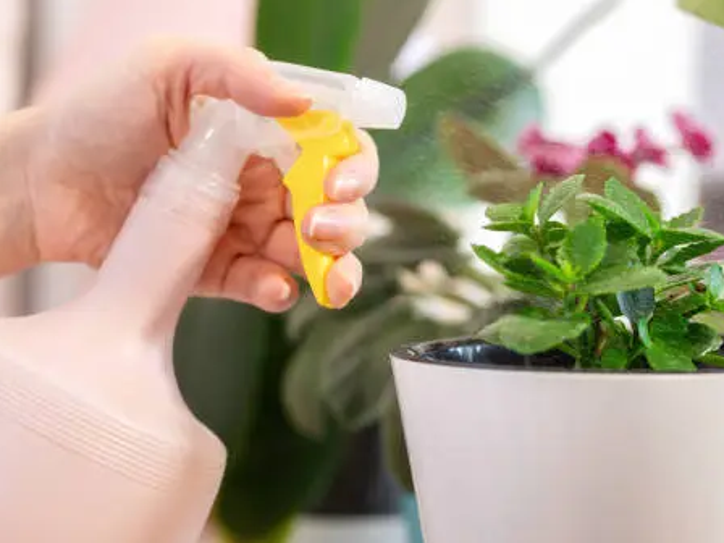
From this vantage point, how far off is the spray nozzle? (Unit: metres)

0.582 meters

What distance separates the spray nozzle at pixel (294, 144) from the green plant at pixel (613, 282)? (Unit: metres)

0.149 meters

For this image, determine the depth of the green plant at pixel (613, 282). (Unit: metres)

0.485 meters

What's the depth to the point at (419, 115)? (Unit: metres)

0.739 meters

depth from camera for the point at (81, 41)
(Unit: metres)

0.832 meters

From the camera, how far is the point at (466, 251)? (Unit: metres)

0.723 meters

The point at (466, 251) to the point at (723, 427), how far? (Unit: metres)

0.266 meters

